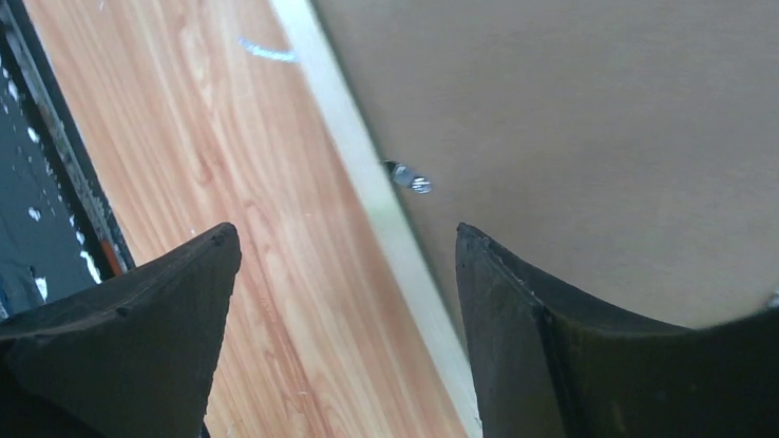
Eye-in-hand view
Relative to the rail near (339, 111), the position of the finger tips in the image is lower.
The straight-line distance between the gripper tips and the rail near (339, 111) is 7.0 cm.
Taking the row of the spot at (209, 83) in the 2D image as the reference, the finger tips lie below it.
